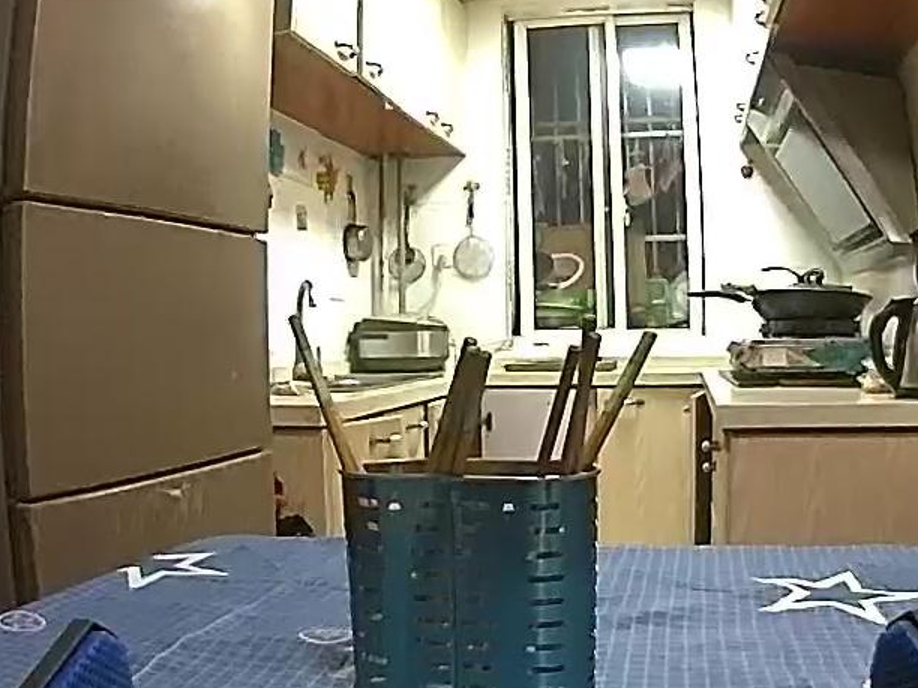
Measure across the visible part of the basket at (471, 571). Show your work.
Physical size ≈ 14.0 cm
Edge pixels: (350, 588), (594, 588)
Size in pixels = 594 - 350 = 244 px
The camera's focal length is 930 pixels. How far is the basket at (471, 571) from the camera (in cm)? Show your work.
Distance = focal length · physical size / size in pixels = 930 · 14.0 / 244 = 53.4 cm
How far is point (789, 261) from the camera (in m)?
3.42
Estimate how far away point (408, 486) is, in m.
0.51
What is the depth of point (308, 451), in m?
1.88
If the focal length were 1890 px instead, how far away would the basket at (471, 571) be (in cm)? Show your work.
Distance = focal length · physical size / size in pixels = 1890 · 14.0 / 244 = 108.4 cm
